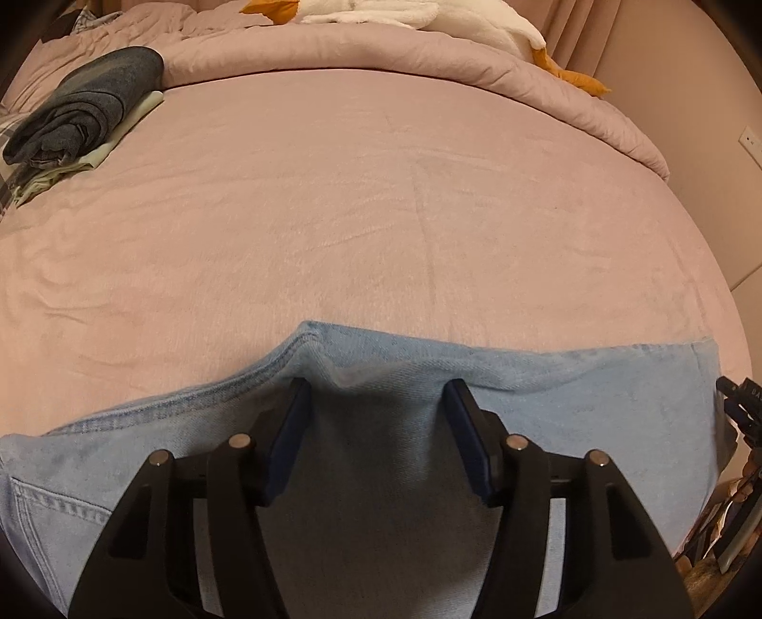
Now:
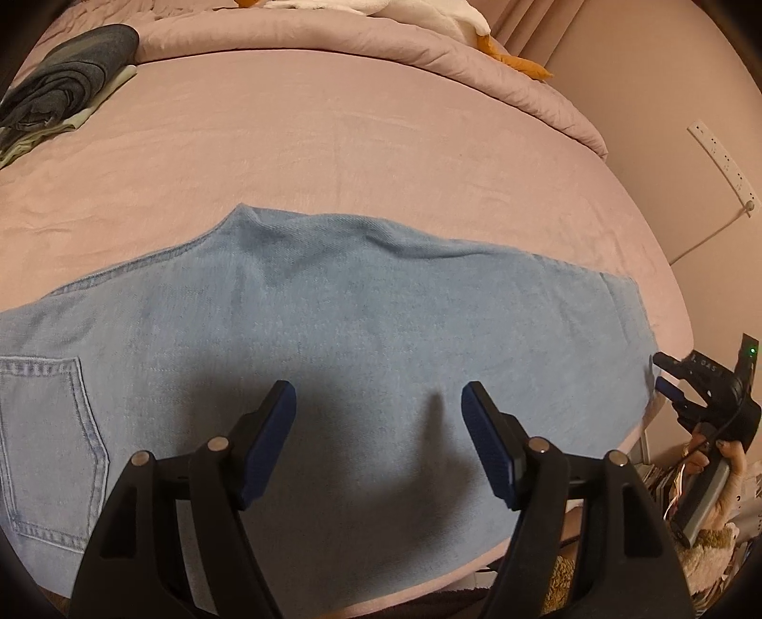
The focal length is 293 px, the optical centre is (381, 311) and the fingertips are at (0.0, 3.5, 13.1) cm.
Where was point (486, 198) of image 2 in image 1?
[590, 268]
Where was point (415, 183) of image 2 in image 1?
[519, 257]
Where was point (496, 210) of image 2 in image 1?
[600, 284]
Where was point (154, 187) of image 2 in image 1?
[182, 268]
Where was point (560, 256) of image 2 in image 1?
[659, 335]
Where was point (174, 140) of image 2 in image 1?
[205, 194]
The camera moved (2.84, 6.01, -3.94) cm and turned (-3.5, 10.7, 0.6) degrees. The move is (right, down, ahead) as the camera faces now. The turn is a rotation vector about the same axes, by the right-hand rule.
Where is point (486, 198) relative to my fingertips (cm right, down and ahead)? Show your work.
In image 1: (590, 268)
Lens distortion: too large to triangulate
Depth by eye ≈ 25.6 cm
Right of the camera ≈ 10.2 cm
Down from the camera ≈ -11.0 cm
Offset = (right, down, depth) - fingertips = (10.2, -11.0, 25.6) - (0.0, 3.5, 13.1) = (10.2, -14.5, 12.5) cm
Between the fingers? no
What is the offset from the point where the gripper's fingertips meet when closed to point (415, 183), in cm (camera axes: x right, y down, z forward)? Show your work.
In image 1: (519, 257)
Lens distortion: too large to triangulate
Depth by eye ≈ 23.0 cm
Right of the camera ≈ 2.9 cm
Down from the camera ≈ -10.8 cm
Offset = (right, down, depth) - fingertips = (2.9, -10.8, 23.0) - (0.0, 3.5, 13.1) = (2.9, -14.3, 9.9) cm
Between the fingers? no
